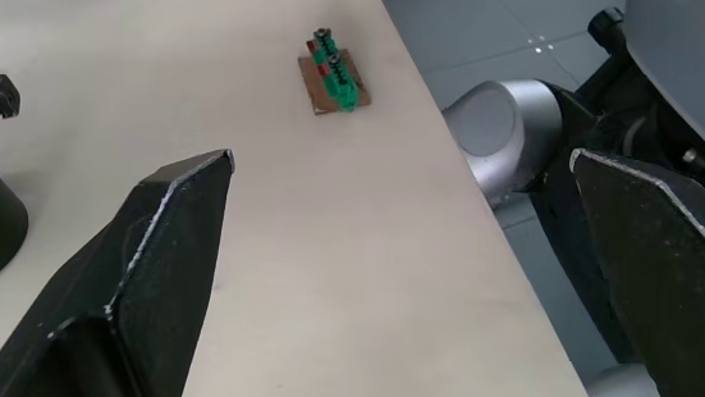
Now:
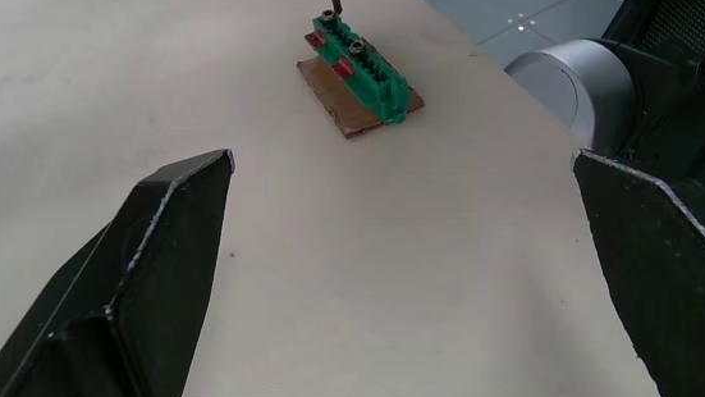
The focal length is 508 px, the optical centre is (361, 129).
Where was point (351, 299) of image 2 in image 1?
[287, 209]
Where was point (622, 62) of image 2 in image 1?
[559, 107]
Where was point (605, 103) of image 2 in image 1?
[535, 136]
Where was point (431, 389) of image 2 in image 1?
[316, 264]
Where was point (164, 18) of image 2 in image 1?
[214, 2]
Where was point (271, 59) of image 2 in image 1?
[281, 50]
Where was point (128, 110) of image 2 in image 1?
[178, 64]
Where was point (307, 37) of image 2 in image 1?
[308, 42]
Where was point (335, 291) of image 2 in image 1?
[280, 203]
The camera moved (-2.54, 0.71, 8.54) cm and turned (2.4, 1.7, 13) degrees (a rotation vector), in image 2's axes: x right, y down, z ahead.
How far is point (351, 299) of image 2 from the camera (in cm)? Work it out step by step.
Match in image 1: (287, 209)
Lens distortion: small
Without the rotation = (287, 209) rotated by (-2.4, -1.7, -13) degrees = (294, 248)
Disparity in x = 294 - 351 = -57 px
Pixels from centre = 294 - 361 = -67 px
Depth = (focal length * move right - pixels from centre * move ahead) / disparity = (508 * (-2.54) - (-67) * 8.54) / (-57) = (-1290.32 - (-572.18)) / (-57) = -718.14 / (-57) = 12.6 cm
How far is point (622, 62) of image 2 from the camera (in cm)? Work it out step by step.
Match in image 1: (559, 107)
Lens distortion: small
Without the rotation = (559, 107) rotated by (-2.4, -1.7, -13) degrees = (534, 87)
Disparity in x = 534 - 622 = -88 px
Pixels from centre = 534 - 361 = 173 px
Depth = (focal length * move right - pixels from centre * move ahead) / disparity = (508 * (-2.54) - 173 * 8.54) / (-88) = (-1290.32 - 1477.42) / (-88) = -2767.74 / (-88) = 31.5 cm
